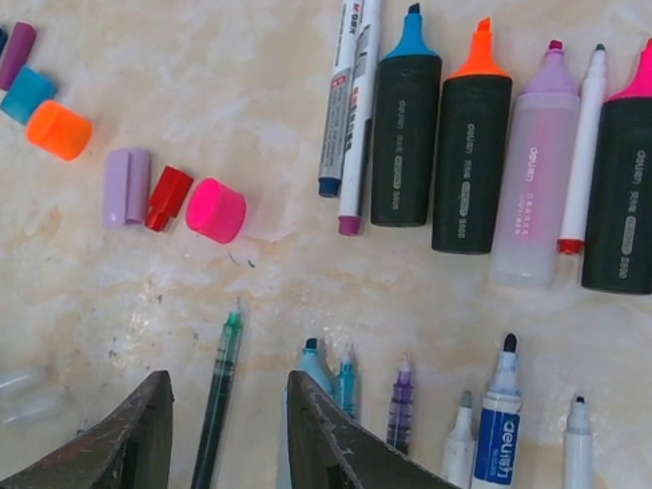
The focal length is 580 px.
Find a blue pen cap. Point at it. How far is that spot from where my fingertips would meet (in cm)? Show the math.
Where the fingertips would meet: pixel (230, 383), depth ~ 14.9 cm
Blue pen cap: pixel (31, 91), depth ~ 33.8 cm
Ahead = object depth - fingertip depth = 33.8 - 14.9 = 18.9 cm
Right of the fingertips ~ -12.3 cm
Down from the fingertips ~ -14.5 cm
Distance = sqrt(ahead**2 + right**2 + down**2) = sqrt(18.9**2 + (-12.3)**2 + (-14.5)**2) = 26.8 cm
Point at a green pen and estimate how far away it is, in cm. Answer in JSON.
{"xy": [231, 329], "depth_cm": 28.2}
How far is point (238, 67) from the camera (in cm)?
30.1
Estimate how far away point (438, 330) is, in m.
0.251
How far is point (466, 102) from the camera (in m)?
0.240
